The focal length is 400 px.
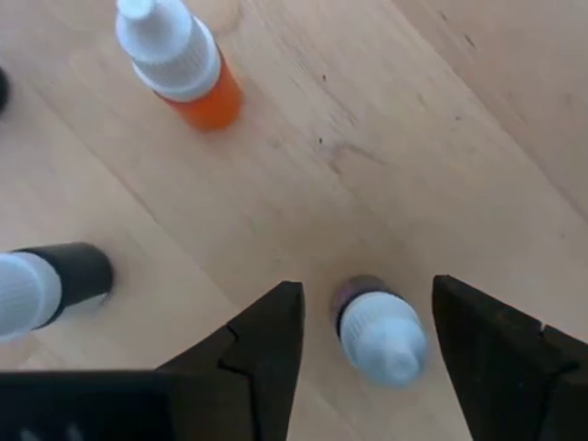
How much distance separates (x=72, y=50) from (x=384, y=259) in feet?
0.357

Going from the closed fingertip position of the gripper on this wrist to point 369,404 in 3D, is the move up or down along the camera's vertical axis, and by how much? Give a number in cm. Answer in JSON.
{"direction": "down", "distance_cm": 3.6}

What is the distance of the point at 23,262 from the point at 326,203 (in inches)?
2.90

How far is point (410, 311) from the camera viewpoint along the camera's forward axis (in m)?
0.080

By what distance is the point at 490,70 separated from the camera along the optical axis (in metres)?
0.116

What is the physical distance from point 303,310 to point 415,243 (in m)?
0.042

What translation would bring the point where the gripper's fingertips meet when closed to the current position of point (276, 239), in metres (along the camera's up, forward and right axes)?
(0.013, 0.010, -0.026)

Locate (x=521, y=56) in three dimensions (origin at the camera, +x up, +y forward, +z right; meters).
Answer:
(0.051, 0.116, 0.070)

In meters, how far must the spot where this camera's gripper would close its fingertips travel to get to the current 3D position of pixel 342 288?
0.011

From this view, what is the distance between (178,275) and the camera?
0.387ft

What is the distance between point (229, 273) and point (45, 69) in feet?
0.259

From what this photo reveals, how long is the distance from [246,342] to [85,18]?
0.108 metres

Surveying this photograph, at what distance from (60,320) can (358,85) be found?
0.361 ft

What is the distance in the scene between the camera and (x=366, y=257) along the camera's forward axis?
0.116 metres

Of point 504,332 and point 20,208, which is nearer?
point 504,332

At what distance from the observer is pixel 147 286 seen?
11.8cm

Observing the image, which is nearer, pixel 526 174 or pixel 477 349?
pixel 477 349

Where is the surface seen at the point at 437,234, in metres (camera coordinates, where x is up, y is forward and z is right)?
(-0.004, 0.116, 0.043)

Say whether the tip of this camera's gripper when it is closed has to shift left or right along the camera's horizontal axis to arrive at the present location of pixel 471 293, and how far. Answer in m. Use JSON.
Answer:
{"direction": "right", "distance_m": 0.020}

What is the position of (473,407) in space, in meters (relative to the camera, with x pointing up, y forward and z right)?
(-0.040, 0.080, 0.038)

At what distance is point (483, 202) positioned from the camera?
0.379ft

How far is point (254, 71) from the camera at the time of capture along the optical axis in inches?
4.66

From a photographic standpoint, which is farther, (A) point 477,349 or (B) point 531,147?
(B) point 531,147

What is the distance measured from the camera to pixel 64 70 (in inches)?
4.72

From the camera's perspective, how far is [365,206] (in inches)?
4.59
